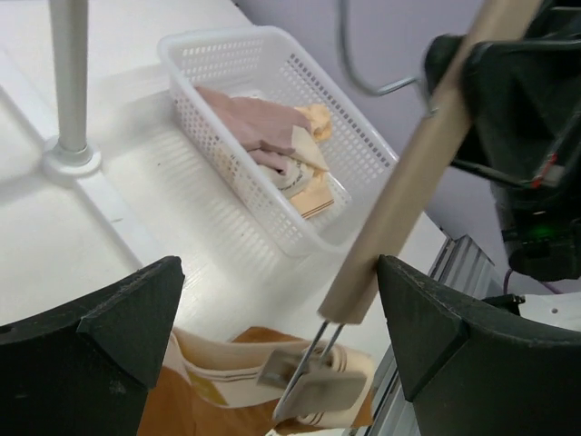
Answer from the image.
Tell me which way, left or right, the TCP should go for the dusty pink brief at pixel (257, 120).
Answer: Left.
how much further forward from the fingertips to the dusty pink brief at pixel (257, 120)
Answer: 38.6 centimeters.
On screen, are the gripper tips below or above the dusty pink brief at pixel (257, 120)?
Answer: Below.
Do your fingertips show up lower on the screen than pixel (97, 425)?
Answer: No.
